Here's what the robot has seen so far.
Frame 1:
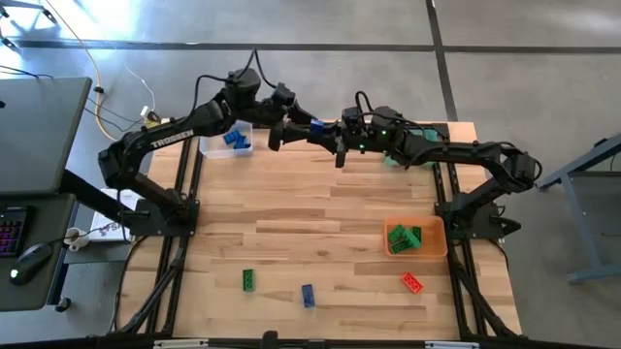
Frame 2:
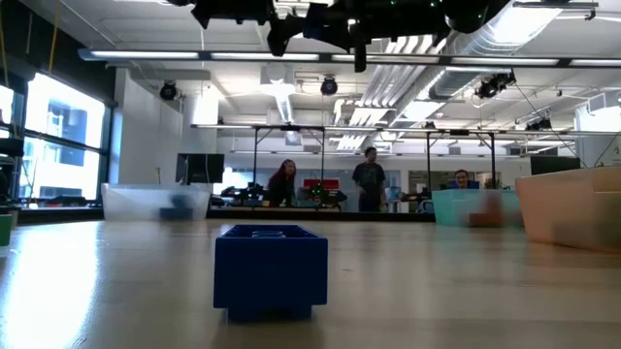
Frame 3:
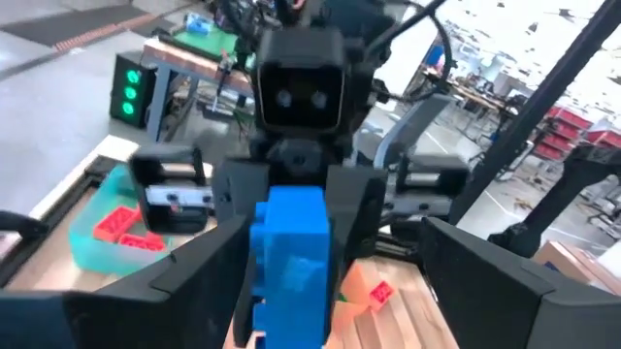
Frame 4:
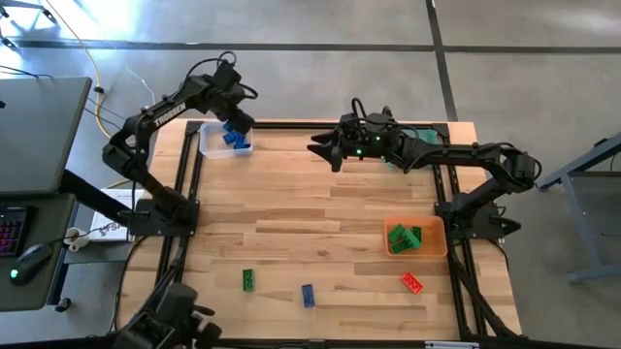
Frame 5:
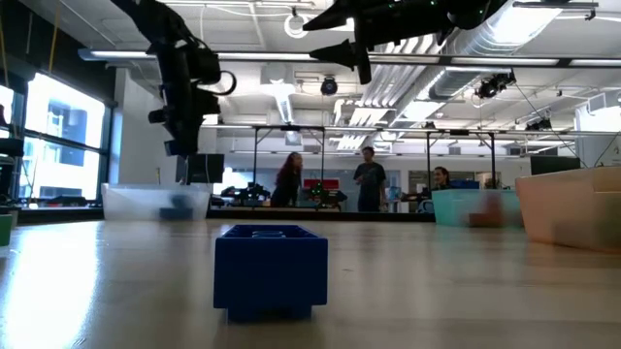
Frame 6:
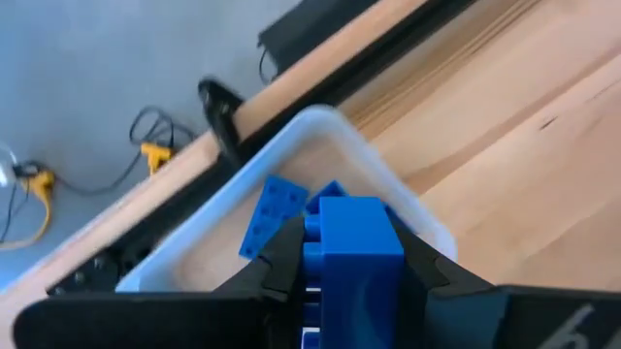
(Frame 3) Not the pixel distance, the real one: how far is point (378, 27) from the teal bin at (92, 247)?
442mm
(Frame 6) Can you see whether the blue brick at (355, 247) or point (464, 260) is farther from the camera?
point (464, 260)
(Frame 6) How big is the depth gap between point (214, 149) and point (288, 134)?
55mm
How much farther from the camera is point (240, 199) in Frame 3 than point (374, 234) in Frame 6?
102mm
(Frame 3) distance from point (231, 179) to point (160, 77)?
1547mm
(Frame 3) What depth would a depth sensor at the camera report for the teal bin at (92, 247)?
418mm
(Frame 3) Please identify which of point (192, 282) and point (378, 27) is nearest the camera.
point (192, 282)
